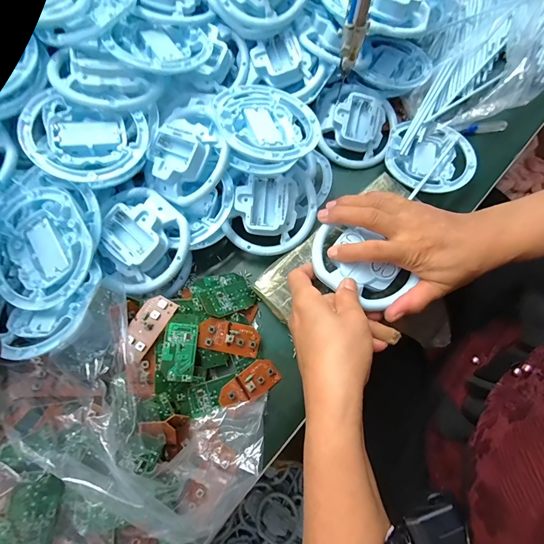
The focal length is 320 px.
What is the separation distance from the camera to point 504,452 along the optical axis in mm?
184

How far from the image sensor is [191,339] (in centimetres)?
30.2

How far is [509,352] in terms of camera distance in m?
0.316

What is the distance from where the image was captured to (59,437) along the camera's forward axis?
0.228 m

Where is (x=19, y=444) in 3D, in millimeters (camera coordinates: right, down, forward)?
(-166, 113, 212)

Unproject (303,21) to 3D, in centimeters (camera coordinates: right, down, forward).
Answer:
(3.6, -28.5, 36.7)

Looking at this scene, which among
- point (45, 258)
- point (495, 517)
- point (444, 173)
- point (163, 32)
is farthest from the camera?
point (444, 173)

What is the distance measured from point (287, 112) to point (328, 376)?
0.864ft

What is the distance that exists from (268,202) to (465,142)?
0.824 ft

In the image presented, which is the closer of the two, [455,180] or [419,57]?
[455,180]

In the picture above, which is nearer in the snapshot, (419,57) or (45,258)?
(45,258)

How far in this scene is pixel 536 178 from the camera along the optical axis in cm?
100.0

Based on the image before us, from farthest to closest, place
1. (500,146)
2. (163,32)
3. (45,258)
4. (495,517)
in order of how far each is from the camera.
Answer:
(500,146), (163,32), (45,258), (495,517)

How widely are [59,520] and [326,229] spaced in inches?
12.37

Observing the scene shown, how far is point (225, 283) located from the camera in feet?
1.113

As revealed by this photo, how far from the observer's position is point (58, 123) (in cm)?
30.3

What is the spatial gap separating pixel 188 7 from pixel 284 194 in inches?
8.93

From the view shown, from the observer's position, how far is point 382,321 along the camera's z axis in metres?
0.298

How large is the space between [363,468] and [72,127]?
0.373 meters

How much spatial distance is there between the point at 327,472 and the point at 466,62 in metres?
0.501

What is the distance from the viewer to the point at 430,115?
401mm

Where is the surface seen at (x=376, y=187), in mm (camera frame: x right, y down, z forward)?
(119, -96, 366)

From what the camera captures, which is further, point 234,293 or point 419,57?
point 419,57
